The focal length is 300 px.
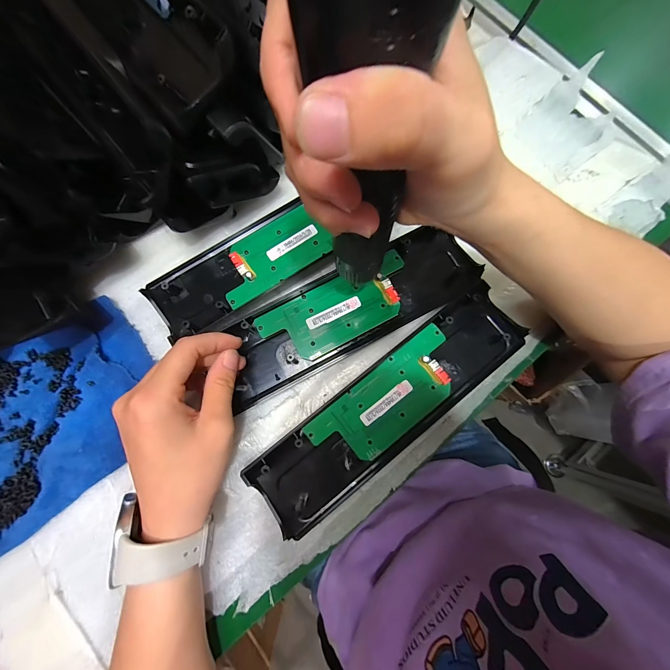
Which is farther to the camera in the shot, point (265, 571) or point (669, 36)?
point (669, 36)

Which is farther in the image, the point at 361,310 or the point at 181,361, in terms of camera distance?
the point at 361,310

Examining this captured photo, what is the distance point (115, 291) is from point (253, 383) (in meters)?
0.148

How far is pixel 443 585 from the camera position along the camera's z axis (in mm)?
229

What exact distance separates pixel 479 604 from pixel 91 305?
36.6 cm

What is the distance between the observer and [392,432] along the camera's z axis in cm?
23.9

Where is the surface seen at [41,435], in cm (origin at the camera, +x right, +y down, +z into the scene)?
(-23.4, 8.0, 23.9)

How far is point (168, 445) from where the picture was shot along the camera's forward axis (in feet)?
0.559

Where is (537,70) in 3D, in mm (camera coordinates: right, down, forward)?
(205, -267, 303)

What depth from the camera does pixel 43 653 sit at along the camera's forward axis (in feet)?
0.704

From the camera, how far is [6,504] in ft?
0.751

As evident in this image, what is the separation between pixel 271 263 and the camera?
0.864 ft

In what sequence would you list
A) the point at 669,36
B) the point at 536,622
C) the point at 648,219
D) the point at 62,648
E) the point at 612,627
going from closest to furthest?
the point at 612,627 → the point at 536,622 → the point at 62,648 → the point at 648,219 → the point at 669,36

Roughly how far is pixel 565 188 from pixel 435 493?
1.116 feet

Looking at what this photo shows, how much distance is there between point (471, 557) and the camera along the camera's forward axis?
0.761 ft

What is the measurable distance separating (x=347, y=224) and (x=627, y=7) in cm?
128.5

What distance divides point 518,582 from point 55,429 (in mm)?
356

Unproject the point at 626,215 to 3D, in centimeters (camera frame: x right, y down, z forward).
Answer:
(28.2, -11.6, 29.1)

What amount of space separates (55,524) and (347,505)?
0.226 m

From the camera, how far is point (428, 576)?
0.813 ft

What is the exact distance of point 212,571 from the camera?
0.737 ft

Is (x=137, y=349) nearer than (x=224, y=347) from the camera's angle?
No

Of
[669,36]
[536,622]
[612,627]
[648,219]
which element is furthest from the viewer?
[669,36]
